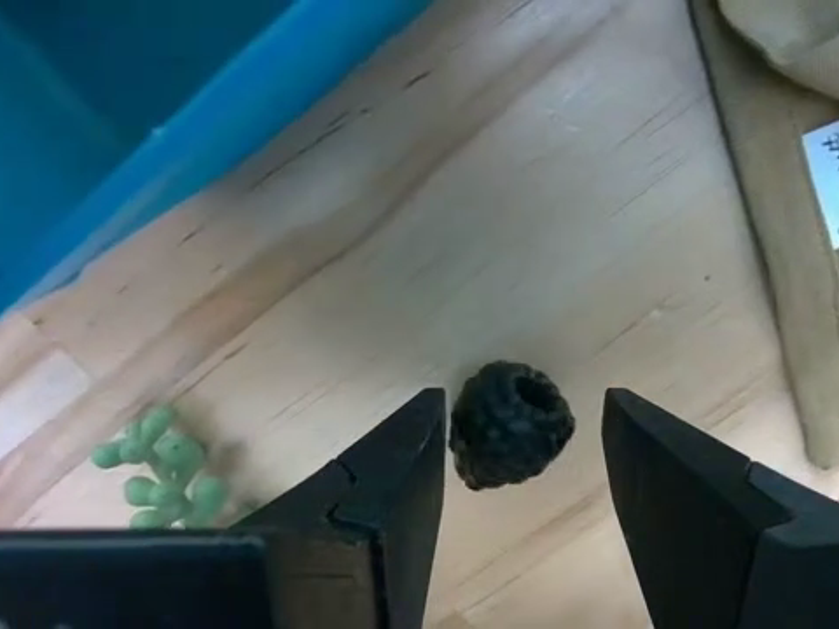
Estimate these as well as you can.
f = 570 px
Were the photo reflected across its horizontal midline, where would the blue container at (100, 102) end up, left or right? left
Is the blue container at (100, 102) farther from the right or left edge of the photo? right
